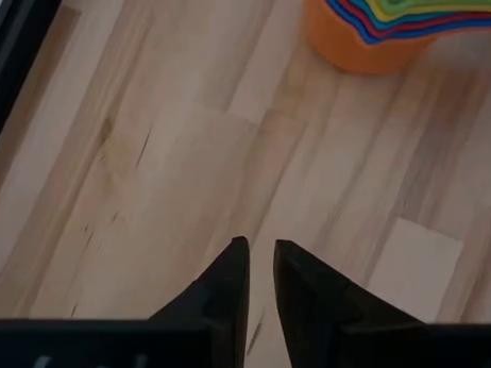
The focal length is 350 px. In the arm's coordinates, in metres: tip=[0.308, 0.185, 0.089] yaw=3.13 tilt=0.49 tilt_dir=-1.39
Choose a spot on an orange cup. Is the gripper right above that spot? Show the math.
Orange cup: pixel (375, 59)
Spot straight below the gripper: (270, 248)
Offset right in the image ~ 0.059 m
Offset up in the image ~ 0.101 m
Image right, in the arm's axes = (cos(yaw), sin(yaw)) = (cos(3.13), sin(3.13)) = (-1.000, 0.012)
Image up, in the arm's axes = (-sin(yaw), cos(yaw)) = (-0.012, -1.000)
Move = offset right * image right + offset up * image up = 0.059 * (-1.000, 0.012) + 0.101 * (-0.012, -1.000) = (-0.060, -0.100) m
New position = tip + move = (0.308, 0.185) + (-0.060, -0.100) = (0.248, 0.085) m
Distance to move = sqrt((-0.060)**2 + (-0.100)**2) = 0.117 m
Lined up (within 0.02 m)? 0.117 >= 0.02, so no
